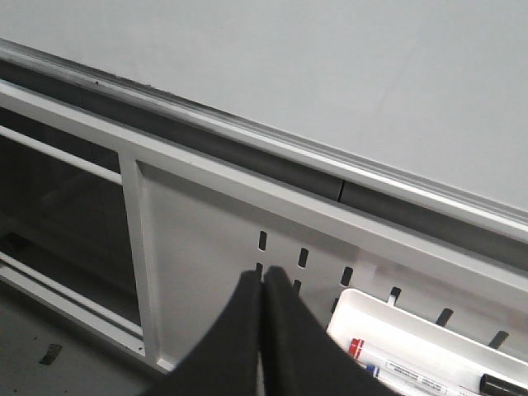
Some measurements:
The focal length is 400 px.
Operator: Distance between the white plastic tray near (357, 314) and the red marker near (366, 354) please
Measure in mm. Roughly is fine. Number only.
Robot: 33
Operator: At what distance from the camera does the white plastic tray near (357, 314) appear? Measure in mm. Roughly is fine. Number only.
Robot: 338
